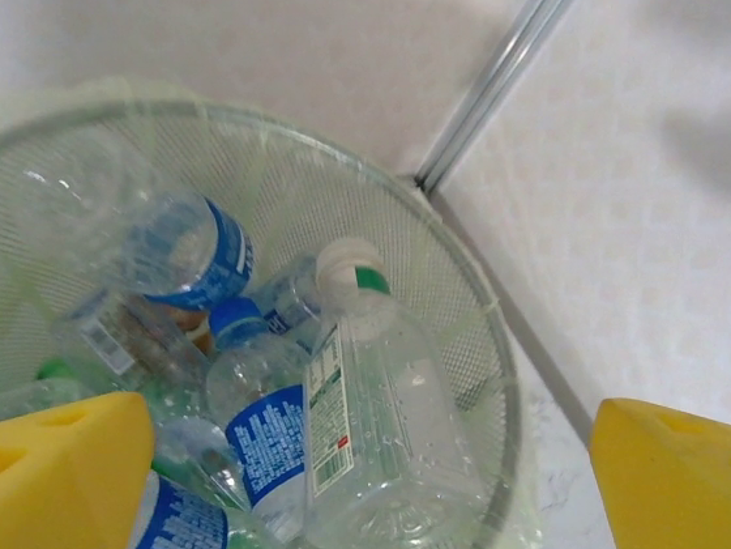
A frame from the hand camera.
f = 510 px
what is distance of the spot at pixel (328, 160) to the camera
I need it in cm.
30.3 centimeters
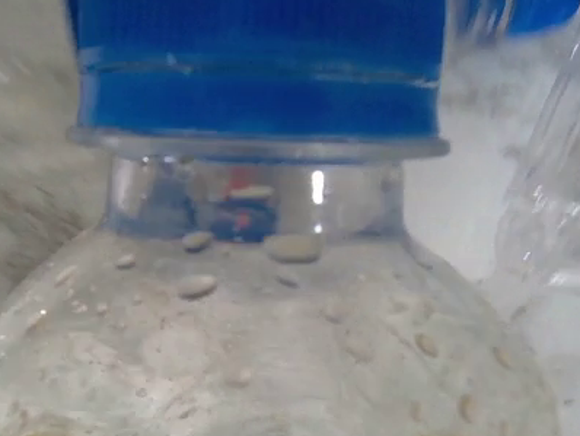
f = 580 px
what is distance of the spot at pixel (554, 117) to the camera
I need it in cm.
16.7 centimeters
